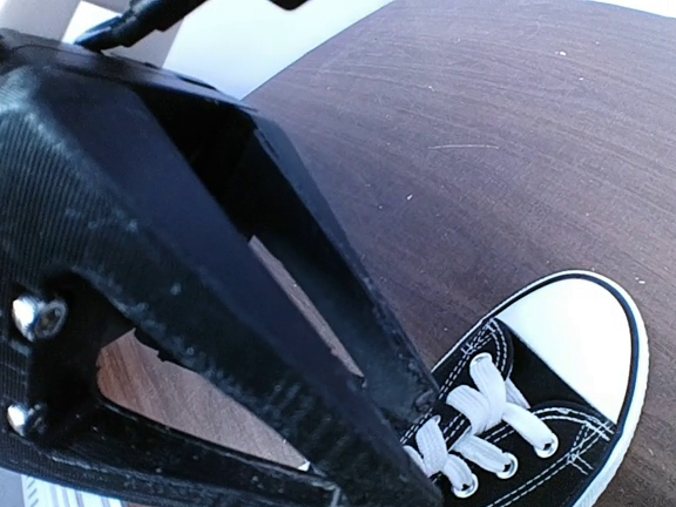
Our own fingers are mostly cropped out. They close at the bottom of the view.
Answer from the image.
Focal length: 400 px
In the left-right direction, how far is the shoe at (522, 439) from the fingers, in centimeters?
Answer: right: 6.5
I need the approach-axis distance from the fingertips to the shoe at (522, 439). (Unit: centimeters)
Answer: 2.8
